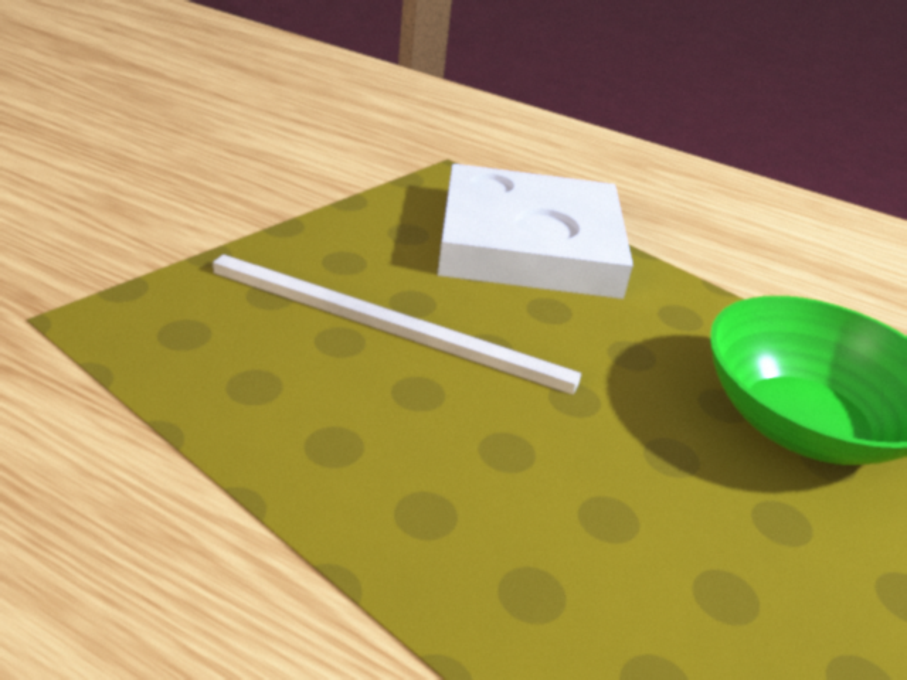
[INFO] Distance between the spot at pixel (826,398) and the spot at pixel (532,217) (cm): 20.3
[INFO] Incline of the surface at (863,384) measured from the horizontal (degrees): 44
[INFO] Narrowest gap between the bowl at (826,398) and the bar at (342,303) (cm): 6.5
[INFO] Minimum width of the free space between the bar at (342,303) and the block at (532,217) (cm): 5.7
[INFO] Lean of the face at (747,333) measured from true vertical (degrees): 33
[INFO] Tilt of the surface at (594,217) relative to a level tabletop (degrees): 0
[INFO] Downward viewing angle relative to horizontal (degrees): 36
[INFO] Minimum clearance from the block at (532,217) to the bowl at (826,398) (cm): 6.9
